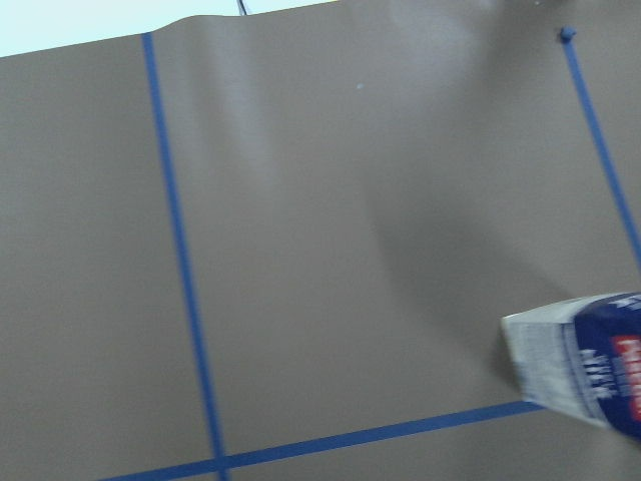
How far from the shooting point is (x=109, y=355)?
1.292 ft

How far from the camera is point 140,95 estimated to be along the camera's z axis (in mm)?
434

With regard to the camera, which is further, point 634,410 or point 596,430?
point 596,430

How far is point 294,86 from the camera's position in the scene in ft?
1.433

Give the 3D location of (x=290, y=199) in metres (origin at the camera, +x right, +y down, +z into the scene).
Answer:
(-0.027, -0.039, 0.417)

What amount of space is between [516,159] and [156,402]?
1.241 ft

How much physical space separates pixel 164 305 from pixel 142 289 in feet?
0.079

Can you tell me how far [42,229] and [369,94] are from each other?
31.9cm

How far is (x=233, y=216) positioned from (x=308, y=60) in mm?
166

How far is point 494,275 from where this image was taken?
1.329 feet

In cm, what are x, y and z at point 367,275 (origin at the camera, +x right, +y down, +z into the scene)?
(4.0, 2.8, 40.5)

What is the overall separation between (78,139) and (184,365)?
22.8 centimetres

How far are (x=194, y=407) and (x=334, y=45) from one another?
1.147 ft

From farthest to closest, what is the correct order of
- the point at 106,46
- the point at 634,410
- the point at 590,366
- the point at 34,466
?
the point at 106,46 → the point at 34,466 → the point at 590,366 → the point at 634,410

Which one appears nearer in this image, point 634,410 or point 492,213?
point 634,410

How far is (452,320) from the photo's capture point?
398mm

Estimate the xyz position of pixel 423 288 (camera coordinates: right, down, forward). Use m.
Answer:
(0.088, 0.039, 0.403)

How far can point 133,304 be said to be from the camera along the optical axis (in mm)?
401

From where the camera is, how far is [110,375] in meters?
0.391

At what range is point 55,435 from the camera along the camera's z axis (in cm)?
38.2

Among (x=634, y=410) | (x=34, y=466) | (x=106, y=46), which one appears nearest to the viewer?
(x=634, y=410)

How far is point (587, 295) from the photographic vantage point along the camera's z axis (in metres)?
0.402

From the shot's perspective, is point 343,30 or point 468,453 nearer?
point 468,453
